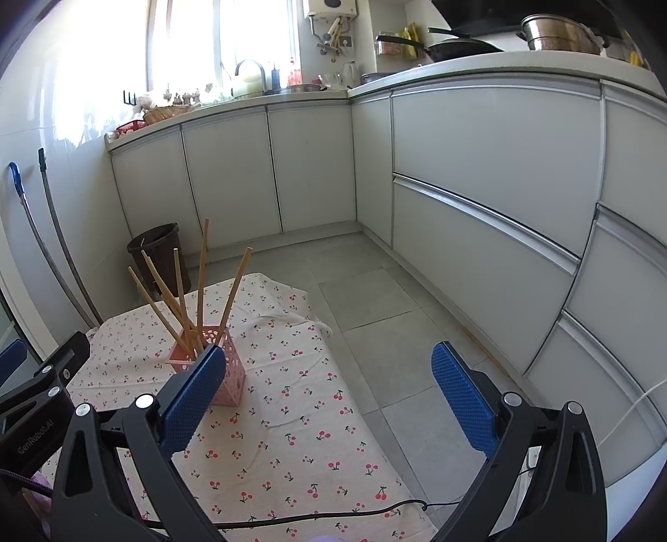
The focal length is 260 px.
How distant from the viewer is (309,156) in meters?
1.13

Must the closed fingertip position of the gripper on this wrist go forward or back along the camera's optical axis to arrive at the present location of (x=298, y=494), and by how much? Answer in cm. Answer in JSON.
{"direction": "forward", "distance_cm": 8.3}

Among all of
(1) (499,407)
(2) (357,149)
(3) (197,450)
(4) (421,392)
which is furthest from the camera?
(2) (357,149)

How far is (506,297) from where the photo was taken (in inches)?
20.14

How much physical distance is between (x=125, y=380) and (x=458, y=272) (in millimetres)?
862

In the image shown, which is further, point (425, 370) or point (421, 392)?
point (425, 370)

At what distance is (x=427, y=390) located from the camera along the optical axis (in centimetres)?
58.7

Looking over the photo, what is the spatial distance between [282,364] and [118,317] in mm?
496

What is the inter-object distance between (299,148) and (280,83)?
2.395 feet

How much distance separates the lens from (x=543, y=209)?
35.8 cm

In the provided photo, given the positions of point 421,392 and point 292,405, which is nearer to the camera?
point 292,405

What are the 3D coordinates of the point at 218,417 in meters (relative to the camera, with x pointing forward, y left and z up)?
(0.303, 0.158, -0.204)

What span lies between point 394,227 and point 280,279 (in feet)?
1.74

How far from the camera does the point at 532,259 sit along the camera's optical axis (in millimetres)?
413

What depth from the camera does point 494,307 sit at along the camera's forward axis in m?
0.56

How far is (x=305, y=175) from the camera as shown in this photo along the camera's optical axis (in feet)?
3.87

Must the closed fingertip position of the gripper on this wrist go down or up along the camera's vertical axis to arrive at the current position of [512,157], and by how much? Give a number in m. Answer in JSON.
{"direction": "up", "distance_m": 0.283}

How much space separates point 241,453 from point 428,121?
2.829 feet

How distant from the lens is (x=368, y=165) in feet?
3.50

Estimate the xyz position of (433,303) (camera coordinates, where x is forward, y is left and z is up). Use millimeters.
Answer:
(880, -380, -102)

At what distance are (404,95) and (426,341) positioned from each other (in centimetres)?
79.6

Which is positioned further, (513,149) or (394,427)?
(394,427)

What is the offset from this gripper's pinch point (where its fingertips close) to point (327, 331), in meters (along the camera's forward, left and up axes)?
(0.393, 0.004, -0.078)

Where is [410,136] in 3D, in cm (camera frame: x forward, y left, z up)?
(72.0, -26.6, 45.1)

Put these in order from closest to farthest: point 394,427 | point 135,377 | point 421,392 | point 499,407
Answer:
point 499,407, point 135,377, point 394,427, point 421,392

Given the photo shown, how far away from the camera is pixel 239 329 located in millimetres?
447

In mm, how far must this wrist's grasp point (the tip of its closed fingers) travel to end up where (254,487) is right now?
248
